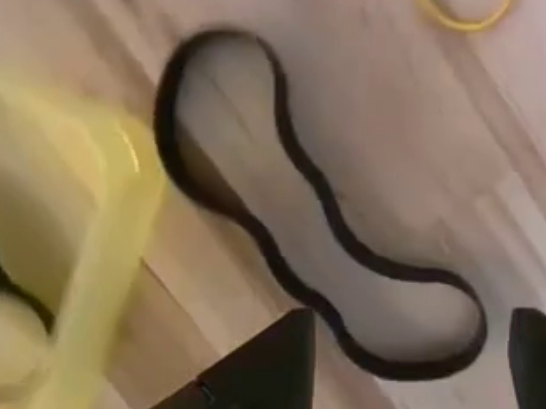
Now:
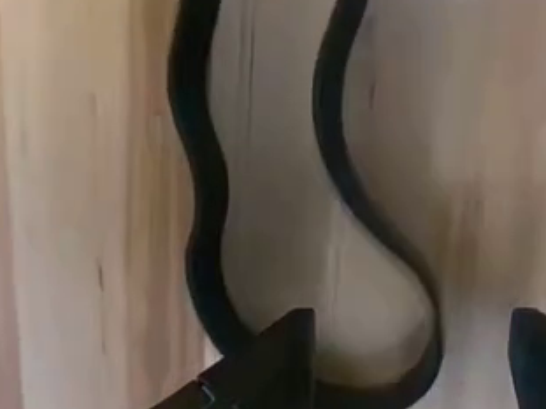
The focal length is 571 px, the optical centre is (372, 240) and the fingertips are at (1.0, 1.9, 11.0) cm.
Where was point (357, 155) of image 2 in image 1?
[371, 244]
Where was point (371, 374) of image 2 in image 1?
[444, 350]
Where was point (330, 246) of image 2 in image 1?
[393, 295]
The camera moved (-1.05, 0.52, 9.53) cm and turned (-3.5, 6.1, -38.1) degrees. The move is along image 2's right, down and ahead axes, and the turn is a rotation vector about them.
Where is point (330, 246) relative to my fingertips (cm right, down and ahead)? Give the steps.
Same point in image 1: (393, 295)
Lens distortion: too large to triangulate
Depth by eye: about 12.2 cm
Right of the camera = (x - centre x) * depth / focal length = (330 - 372) * 12.2 / 571 = -0.9 cm
Down from the camera = (y - centre y) * depth / focal length = (246 - 240) * 12.2 / 571 = 0.1 cm
Offset = (right, down, depth) - fingertips = (-0.9, 0.1, 12.2) - (1.0, 1.9, 11.0) = (-1.9, -1.8, 1.2) cm
Is that point where the fingertips would close? no
